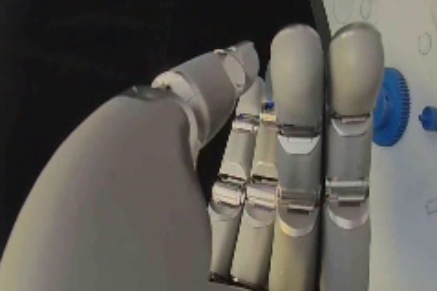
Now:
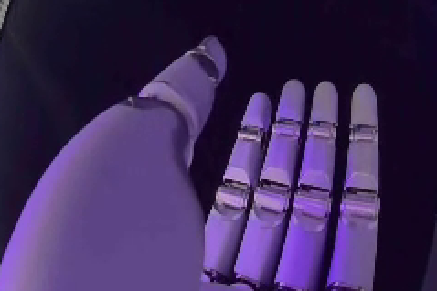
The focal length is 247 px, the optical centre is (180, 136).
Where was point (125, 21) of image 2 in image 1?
[50, 116]
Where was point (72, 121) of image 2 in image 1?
[0, 217]
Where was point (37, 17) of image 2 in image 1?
out of view
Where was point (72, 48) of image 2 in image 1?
out of view
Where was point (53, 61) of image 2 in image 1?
out of view
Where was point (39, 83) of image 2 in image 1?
out of view
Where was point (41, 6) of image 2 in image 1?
out of view
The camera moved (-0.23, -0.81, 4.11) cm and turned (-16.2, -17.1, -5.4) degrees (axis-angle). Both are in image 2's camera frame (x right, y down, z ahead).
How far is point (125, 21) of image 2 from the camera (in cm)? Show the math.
Same point in image 1: (50, 116)
Lens distortion: too large to triangulate
Estimated depth ≈ 68.2 cm
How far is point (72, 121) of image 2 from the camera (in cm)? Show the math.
Same point in image 1: (0, 217)
Lens distortion: too large to triangulate
Estimated depth ≈ 73.2 cm
